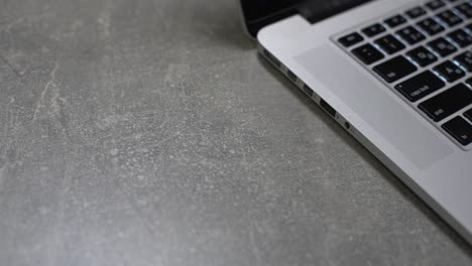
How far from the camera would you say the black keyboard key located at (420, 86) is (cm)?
41.7 cm
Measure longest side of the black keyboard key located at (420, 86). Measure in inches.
1.0 in
